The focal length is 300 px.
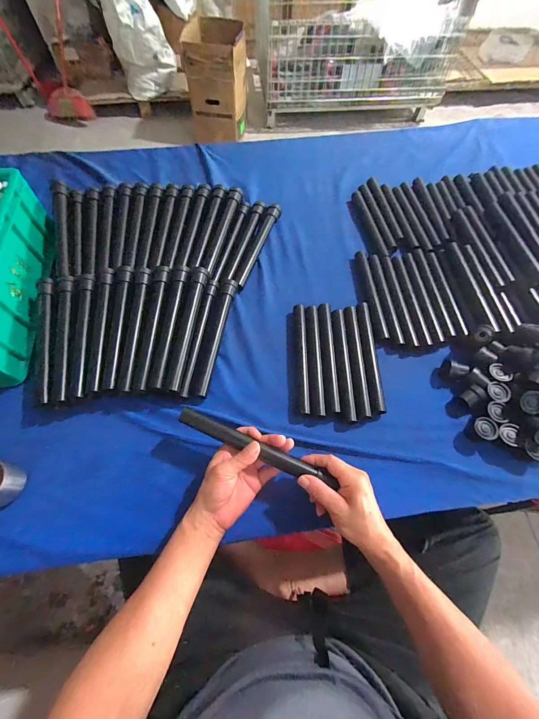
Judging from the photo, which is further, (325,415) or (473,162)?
(473,162)

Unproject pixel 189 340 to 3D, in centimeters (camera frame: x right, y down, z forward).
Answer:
(-14.2, -3.4, 52.6)

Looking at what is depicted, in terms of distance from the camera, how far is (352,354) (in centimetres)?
53.7

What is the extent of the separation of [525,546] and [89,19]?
10.878 ft

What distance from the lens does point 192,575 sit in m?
0.365

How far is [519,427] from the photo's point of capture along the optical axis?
0.453 meters

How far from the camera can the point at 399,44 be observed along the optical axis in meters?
1.572

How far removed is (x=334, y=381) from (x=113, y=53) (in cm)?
254.5

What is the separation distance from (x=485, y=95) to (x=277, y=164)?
2210mm

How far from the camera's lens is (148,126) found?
1994 millimetres

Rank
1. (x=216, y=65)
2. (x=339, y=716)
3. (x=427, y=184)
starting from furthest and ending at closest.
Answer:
(x=216, y=65) → (x=427, y=184) → (x=339, y=716)

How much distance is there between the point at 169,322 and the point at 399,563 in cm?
48.8

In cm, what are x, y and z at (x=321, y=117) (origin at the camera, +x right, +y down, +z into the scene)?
(34.4, -159.4, 196.5)

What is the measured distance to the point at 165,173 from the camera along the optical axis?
78.7cm

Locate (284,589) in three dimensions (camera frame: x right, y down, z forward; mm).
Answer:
(25, 396, 513)

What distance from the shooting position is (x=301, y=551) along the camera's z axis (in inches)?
21.49

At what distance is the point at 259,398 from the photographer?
517mm

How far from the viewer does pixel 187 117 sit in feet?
6.665

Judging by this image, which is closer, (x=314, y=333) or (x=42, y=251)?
(x=314, y=333)

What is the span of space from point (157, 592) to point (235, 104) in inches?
83.79

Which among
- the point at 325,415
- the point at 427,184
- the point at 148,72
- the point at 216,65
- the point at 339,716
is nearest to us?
the point at 339,716

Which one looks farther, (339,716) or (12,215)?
(12,215)

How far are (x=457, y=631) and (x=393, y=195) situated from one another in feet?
2.615
